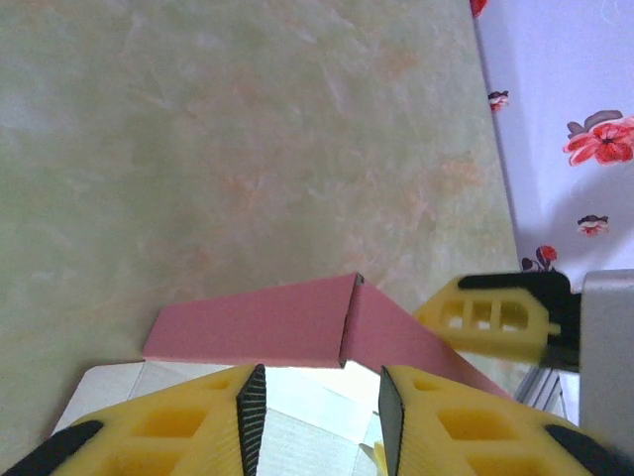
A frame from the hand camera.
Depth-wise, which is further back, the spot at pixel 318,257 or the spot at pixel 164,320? the spot at pixel 318,257
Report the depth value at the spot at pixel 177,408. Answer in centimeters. 7.0 cm
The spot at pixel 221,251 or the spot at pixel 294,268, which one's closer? the spot at pixel 221,251
